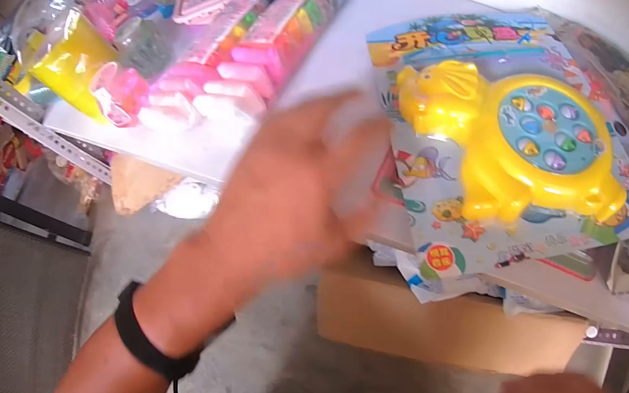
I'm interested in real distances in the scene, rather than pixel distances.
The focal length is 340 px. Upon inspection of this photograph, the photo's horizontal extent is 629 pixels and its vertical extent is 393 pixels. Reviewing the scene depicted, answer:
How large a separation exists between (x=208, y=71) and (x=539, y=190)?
377 mm

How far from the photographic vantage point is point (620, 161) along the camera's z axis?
0.245 m

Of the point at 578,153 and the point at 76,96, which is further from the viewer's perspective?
the point at 76,96

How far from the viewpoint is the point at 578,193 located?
0.234 meters

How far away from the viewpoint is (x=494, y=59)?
0.342 meters

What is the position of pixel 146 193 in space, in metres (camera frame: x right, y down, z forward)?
(-0.401, -0.019, 0.735)

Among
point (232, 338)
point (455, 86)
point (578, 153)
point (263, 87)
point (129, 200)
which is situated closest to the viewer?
point (578, 153)

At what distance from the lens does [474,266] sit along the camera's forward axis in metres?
0.256

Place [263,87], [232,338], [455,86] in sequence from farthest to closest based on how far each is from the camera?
[232,338] → [263,87] → [455,86]

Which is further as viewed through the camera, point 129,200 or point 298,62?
point 129,200

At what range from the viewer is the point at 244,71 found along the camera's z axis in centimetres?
35.9

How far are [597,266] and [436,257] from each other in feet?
0.611

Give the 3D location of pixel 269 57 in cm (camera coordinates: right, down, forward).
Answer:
(-5.4, -15.8, 36.0)

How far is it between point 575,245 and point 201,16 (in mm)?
552

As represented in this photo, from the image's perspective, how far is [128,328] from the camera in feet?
0.645

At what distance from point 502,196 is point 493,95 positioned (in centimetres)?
10.5

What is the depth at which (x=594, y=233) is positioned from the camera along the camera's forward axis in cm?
23.1

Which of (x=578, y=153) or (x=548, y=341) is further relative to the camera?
(x=548, y=341)

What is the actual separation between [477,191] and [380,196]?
9.1cm

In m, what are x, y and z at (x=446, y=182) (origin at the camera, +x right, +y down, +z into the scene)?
(0.121, -0.015, 0.297)

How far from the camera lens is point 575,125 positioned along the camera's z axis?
0.252 meters

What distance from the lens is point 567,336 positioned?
0.389 m

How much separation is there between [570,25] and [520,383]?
1.550ft
